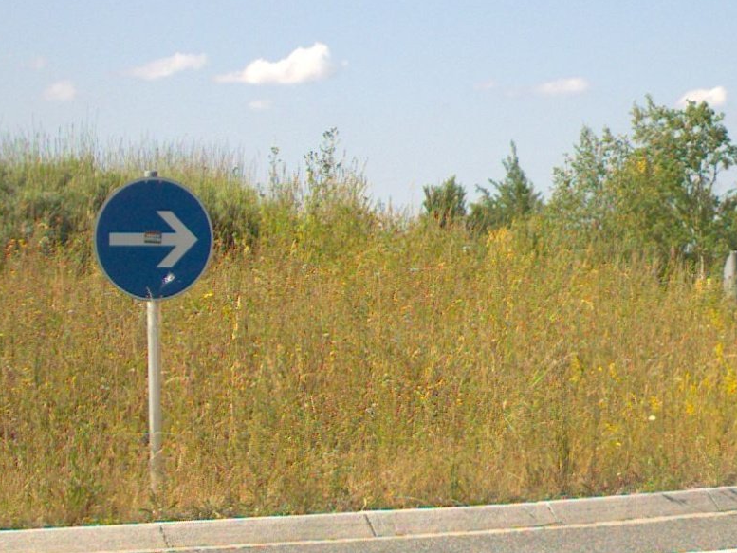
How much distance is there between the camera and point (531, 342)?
20221 mm

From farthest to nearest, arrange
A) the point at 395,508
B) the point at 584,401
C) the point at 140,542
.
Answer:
the point at 584,401 > the point at 395,508 > the point at 140,542

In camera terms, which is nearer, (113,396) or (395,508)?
(395,508)

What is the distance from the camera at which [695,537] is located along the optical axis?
14767mm

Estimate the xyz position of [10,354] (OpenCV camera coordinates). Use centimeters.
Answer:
(-201, 43, 1831)

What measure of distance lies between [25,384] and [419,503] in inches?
124

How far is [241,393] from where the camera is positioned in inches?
680

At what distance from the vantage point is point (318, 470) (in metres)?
15.8

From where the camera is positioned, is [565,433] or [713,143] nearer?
[565,433]

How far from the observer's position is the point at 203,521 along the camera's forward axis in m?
14.9

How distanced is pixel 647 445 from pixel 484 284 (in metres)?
7.03

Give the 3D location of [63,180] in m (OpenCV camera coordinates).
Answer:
(-2.16, -0.67, 23.07)

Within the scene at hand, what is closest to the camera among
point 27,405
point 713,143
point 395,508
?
point 395,508

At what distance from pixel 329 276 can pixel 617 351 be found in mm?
3233

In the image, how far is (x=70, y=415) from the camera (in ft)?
56.2

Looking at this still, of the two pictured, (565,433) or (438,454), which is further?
(565,433)

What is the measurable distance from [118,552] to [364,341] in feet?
17.6

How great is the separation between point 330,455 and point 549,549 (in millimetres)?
1977

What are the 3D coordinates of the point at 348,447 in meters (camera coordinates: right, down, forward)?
(-0.11, 0.91, 17.46)

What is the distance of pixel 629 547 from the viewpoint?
1434 centimetres

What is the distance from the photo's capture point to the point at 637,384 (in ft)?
64.3

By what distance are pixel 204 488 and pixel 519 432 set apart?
260 cm

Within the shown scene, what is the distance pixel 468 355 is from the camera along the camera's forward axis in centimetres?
2040
